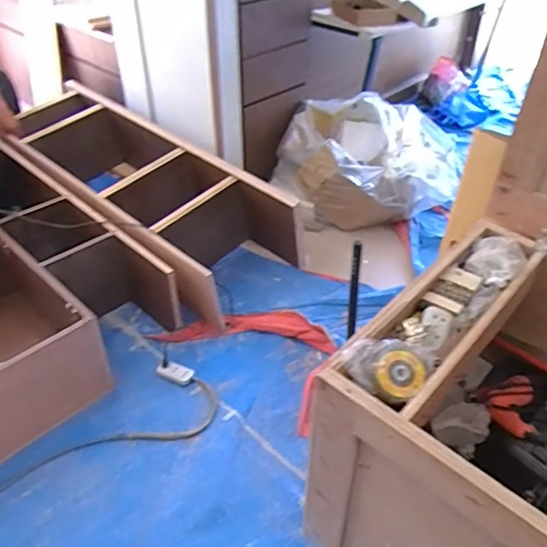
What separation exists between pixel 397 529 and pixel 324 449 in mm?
237

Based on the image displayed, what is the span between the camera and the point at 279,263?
2298mm

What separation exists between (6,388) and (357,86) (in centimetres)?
207.0

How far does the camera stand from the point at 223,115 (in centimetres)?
236.1

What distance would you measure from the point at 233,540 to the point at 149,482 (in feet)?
0.99

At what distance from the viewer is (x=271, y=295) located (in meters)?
2.13

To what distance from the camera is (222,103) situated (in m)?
2.31

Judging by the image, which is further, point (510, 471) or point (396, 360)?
point (510, 471)

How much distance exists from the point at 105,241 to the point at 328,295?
2.835 feet

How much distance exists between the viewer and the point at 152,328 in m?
2.10

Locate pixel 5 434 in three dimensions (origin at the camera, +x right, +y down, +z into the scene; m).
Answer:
(-0.754, 0.453, 1.612)

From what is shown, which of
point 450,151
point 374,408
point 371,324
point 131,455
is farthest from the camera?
point 450,151

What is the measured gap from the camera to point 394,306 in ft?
3.45

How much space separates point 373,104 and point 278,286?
1027 mm

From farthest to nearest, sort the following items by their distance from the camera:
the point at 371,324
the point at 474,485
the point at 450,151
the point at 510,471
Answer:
1. the point at 450,151
2. the point at 510,471
3. the point at 371,324
4. the point at 474,485

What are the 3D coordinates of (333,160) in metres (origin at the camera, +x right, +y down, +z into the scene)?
(0.258, -0.478, 2.190)

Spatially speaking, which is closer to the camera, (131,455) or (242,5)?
(131,455)

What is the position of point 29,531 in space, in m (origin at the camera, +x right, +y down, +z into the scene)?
(-0.634, 0.676, 1.497)

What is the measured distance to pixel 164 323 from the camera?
2.23 metres

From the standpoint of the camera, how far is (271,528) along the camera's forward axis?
1452 mm

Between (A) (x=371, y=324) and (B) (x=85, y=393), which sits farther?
(B) (x=85, y=393)

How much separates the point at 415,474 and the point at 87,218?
1610mm

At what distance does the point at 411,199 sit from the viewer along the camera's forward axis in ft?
7.72
